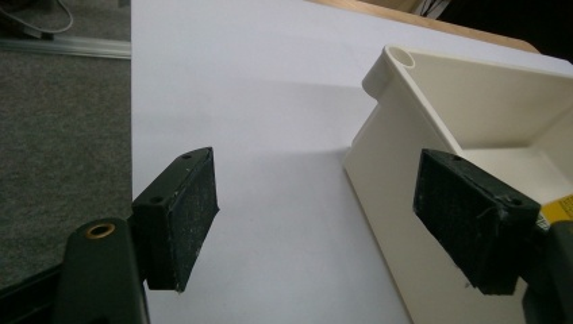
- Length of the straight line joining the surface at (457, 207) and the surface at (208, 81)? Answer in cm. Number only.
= 18.9
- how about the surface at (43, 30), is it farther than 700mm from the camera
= Yes
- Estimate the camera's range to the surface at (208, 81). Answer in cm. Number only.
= 21.9
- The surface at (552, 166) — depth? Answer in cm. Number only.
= 31.0
